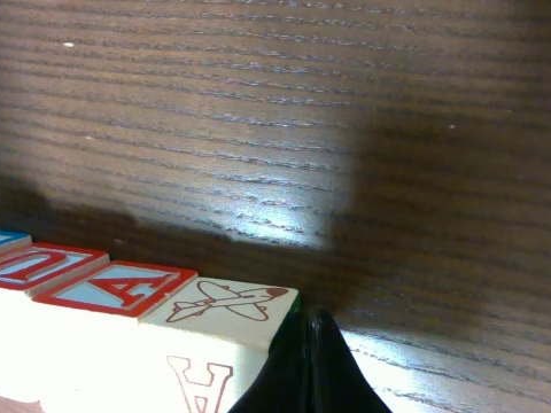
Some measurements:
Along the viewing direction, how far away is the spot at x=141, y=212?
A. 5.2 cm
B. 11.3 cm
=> B.
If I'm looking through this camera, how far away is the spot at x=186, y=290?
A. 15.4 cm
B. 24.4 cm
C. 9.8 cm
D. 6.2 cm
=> C.
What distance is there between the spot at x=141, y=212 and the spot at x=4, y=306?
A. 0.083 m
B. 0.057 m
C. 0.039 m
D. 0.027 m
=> C.
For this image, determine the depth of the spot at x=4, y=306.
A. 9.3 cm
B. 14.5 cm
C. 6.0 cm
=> A.
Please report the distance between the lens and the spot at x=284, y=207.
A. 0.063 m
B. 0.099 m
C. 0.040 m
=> B.
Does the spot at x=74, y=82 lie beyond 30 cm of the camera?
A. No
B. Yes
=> A.
